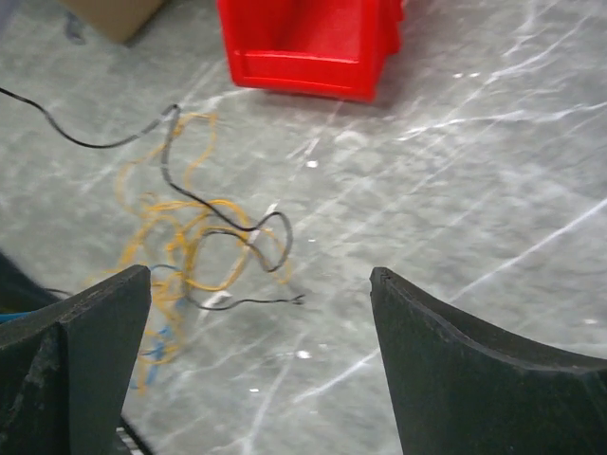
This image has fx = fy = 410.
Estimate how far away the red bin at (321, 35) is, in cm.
31.4
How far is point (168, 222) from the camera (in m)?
0.365
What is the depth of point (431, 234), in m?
0.275
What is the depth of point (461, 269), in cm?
26.2
